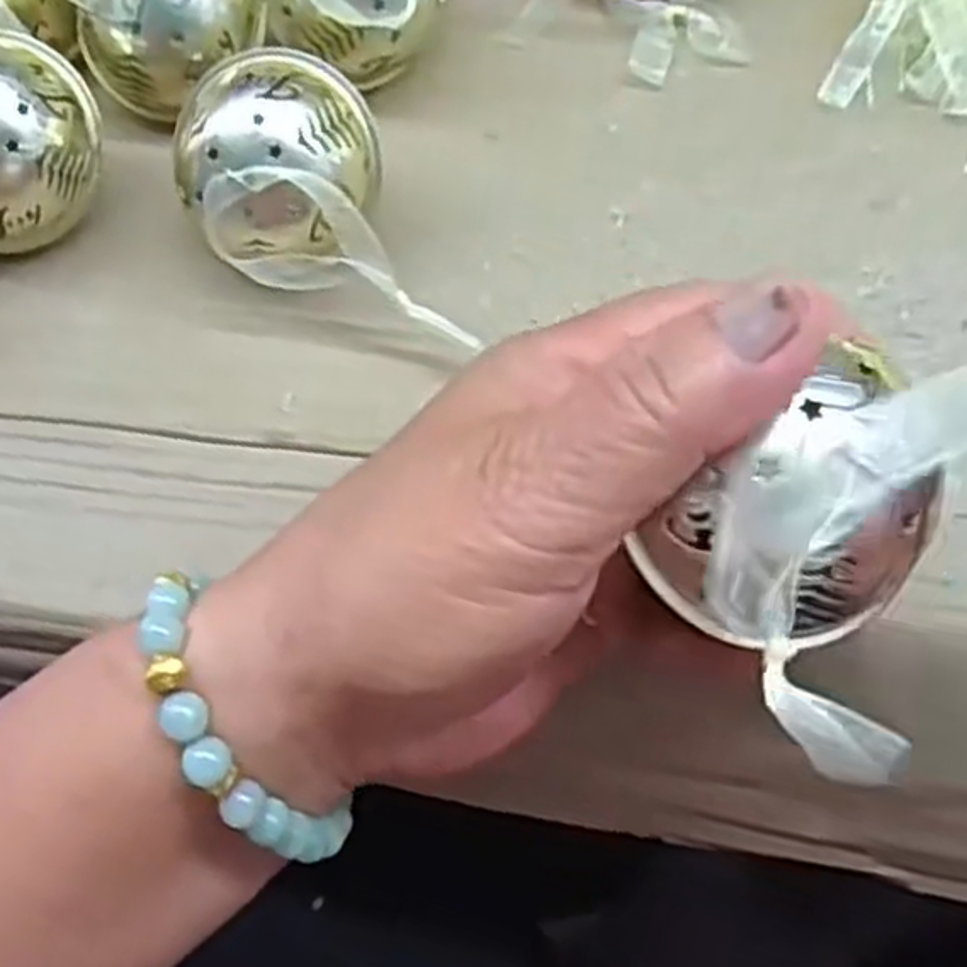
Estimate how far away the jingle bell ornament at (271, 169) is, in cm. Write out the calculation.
Endpoints: (284, 47), (284, 290)
Real size ~ 7.0 cm
Size in pixels = 290 - 47 = 243 px
Focal length ~ 1100 px
Distance from the camera = focal length * real size / size in pixels = 1100 * 7.0 / 243 = 31.7 cm
